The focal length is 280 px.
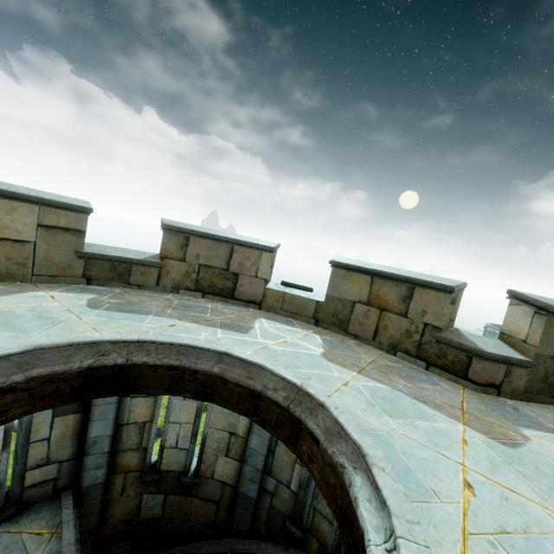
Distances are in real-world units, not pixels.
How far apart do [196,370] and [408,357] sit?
3.52 meters

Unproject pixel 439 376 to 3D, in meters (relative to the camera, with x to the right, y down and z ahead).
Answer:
(2.55, 1.57, 4.35)

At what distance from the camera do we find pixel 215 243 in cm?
602

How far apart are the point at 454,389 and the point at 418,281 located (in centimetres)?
169

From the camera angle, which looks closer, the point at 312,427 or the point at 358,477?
the point at 358,477

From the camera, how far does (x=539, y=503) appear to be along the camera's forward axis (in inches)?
81.4

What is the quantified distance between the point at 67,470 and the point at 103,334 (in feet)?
15.2

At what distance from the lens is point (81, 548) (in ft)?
19.8

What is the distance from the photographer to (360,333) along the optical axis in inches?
211

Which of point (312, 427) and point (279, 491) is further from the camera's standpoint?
point (279, 491)

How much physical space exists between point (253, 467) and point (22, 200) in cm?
683

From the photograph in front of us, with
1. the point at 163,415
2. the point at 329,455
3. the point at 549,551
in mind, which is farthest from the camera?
the point at 163,415

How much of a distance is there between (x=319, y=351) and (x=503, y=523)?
8.77 ft

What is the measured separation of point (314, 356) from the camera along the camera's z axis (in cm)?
409

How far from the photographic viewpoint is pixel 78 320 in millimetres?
3541

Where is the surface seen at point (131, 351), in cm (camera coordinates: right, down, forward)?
(-169, 86, 321)

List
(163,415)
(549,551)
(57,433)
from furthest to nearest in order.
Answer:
(163,415) → (57,433) → (549,551)

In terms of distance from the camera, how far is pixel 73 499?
5762 mm

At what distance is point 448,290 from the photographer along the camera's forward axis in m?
4.33

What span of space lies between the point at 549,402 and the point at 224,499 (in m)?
6.84

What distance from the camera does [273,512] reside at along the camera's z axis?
20.6ft

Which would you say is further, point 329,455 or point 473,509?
point 329,455

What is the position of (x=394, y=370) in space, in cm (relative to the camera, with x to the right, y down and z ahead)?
(177, 142, 419)
